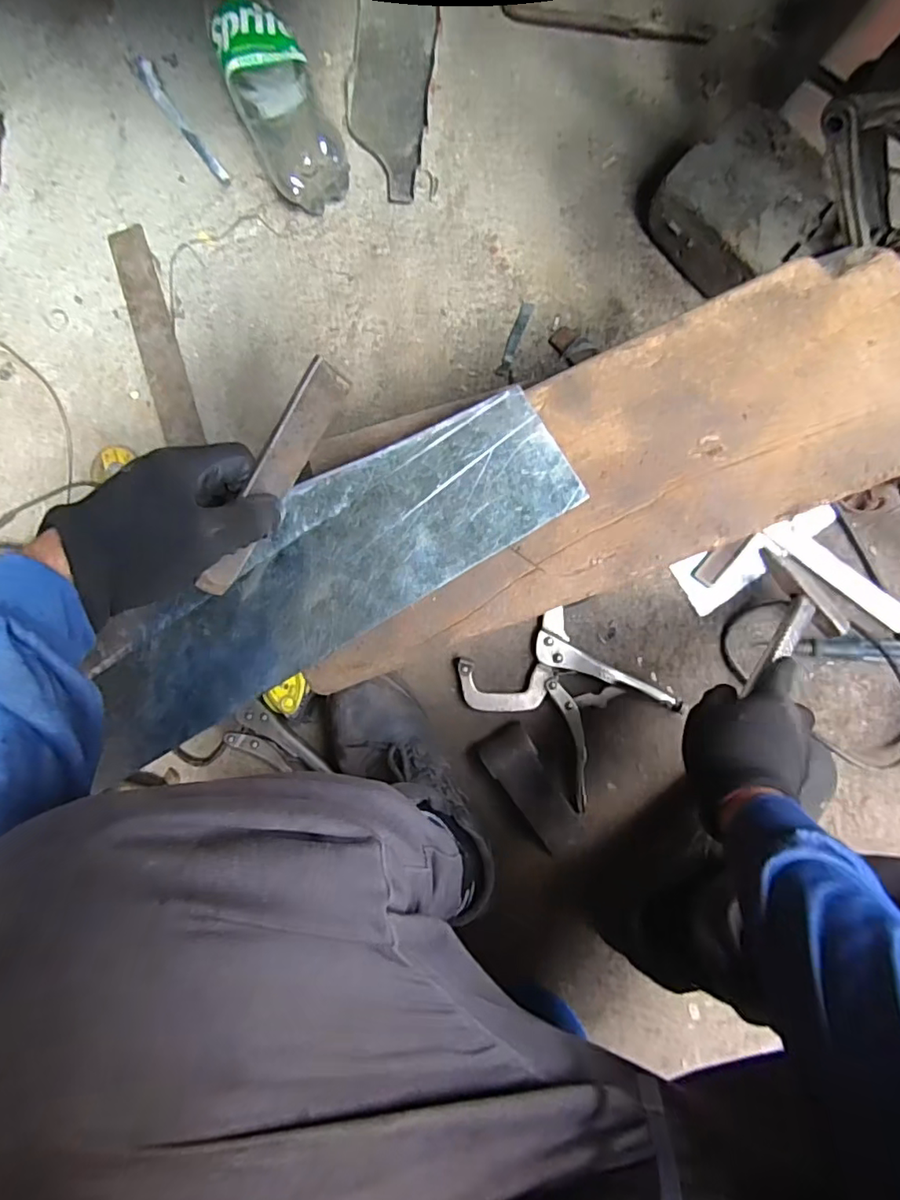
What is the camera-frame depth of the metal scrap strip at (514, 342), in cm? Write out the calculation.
Edges: (526, 302), (503, 379)
True size parallel to the image plane ≈ 9.8 cm
Size in the image = √((526 - 503)² + (379 - 302)²) = 80 px
Focal length ≈ 560 px
Depth = focal length × true size / size in the image = 560 × 9.8 / 80 = 68.6 cm
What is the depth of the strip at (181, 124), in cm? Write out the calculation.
Edges: (135, 57), (224, 186)
True size parallel to the image plane ≈ 20.7 cm
Size in the image = √((224 - 135)² + (186 - 57)²) = 157 px
Depth = focal length × true size / size in the image = 560 × 20.7 / 157 = 73.8 cm
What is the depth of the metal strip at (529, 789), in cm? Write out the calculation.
Edges: (494, 732), (569, 851)
True size parallel to the image plane ≈ 15.9 cm
Size in the image = √((569 - 494)² + (851 - 732)²) = 141 px
Depth = focal length × true size / size in the image = 560 × 15.9 / 141 = 63.1 cm
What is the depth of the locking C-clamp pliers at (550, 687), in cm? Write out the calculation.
Edges: (454, 662), (586, 792)
True size parallel to the image plane ≈ 21.1 cm
Size in the image = √((586 - 454)² + (792 - 662)²) = 185 px
Depth = focal length × true size / size in the image = 560 × 21.1 / 185 = 63.9 cm
